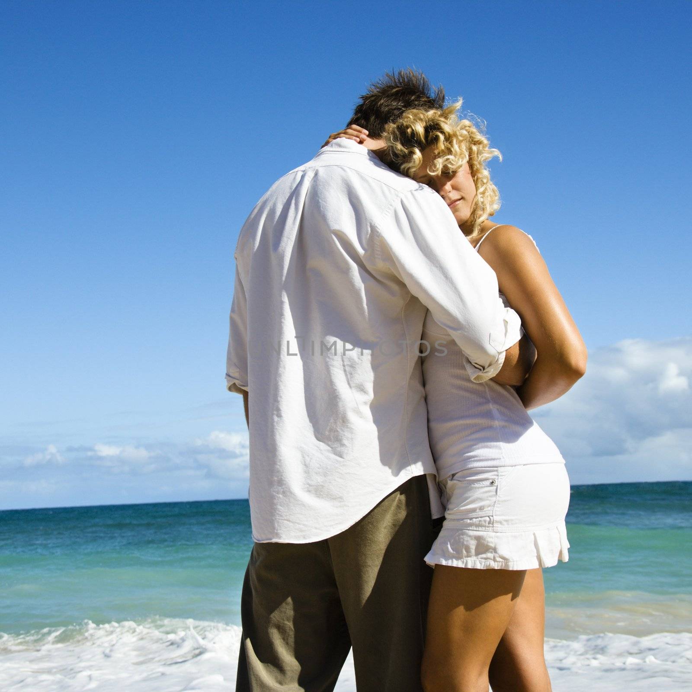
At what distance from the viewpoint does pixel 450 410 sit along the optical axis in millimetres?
1434

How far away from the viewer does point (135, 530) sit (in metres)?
21.3

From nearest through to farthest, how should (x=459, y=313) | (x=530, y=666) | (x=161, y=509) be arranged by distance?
(x=459, y=313), (x=530, y=666), (x=161, y=509)

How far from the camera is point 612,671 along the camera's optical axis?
4.23m

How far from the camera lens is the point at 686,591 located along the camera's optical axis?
7539 millimetres

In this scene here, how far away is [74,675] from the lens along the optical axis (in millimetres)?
4527

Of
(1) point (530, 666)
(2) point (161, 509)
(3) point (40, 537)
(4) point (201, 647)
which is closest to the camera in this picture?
(1) point (530, 666)

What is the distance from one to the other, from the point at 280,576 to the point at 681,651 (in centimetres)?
439

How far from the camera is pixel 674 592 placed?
7.50 meters

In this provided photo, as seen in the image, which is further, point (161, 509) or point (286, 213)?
point (161, 509)

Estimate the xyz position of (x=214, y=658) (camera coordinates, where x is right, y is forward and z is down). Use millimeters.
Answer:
(-973, 4781, 2318)

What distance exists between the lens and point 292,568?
1441mm

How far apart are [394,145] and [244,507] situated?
32224 millimetres

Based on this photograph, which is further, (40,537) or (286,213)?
(40,537)

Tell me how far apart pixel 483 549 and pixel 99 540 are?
64.6ft

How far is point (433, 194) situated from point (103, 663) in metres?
4.83

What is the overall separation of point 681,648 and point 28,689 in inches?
180

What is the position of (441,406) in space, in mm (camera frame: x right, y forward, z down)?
(215, 1448, 136)

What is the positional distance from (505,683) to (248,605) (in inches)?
26.9

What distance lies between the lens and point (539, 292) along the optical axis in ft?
4.70

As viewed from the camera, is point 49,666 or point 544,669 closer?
point 544,669

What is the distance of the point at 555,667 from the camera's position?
14.4 ft

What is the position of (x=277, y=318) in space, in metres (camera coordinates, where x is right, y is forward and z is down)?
(-0.15, 1.40, -0.06)
